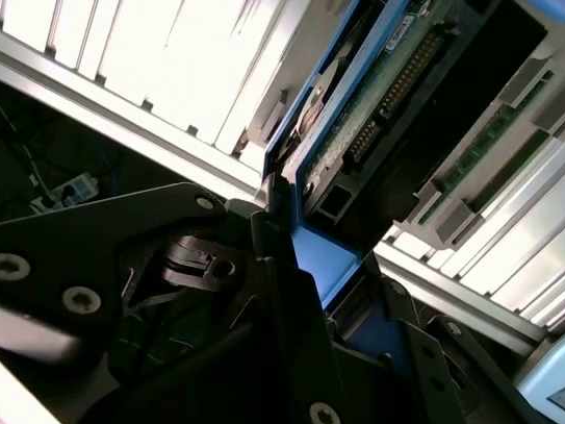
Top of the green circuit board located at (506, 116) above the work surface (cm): 2.7
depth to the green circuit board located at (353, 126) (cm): 11.9
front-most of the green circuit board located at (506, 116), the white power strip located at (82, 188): green circuit board
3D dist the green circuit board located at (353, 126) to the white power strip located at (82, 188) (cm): 130.6
